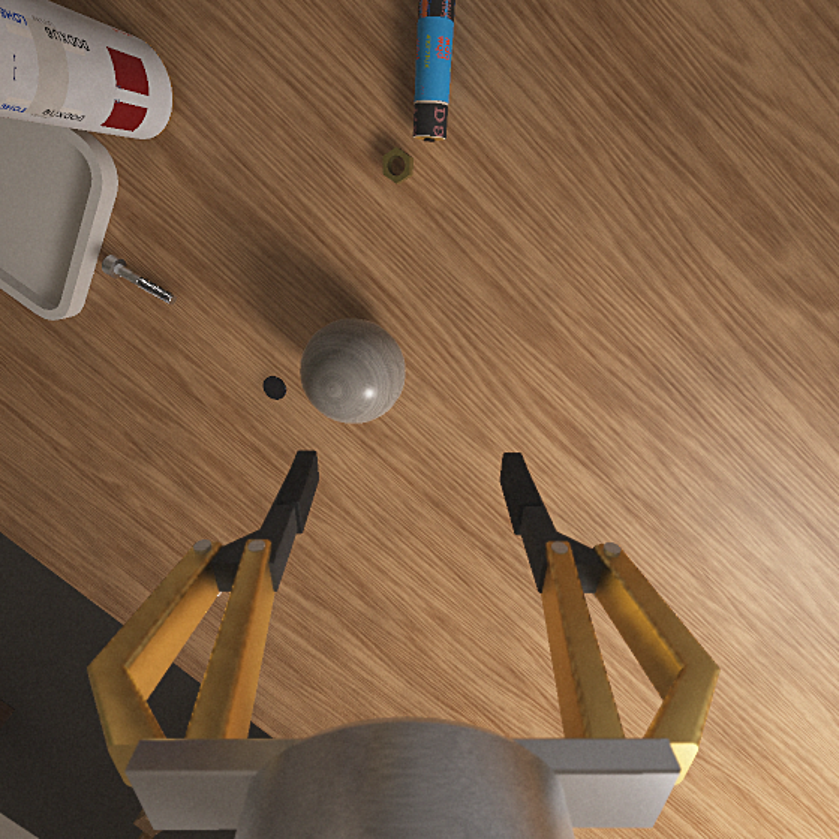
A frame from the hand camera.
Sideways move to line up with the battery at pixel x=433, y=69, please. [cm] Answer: Right by 1.3 cm
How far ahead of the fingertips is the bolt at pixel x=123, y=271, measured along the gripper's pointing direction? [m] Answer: 0.192 m
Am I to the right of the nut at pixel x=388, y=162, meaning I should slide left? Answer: Yes
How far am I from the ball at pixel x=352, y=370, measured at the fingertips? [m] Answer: 0.101 m
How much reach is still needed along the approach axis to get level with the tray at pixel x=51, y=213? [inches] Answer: 8.4 in
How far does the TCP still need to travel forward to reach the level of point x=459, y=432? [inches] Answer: 5.6 in
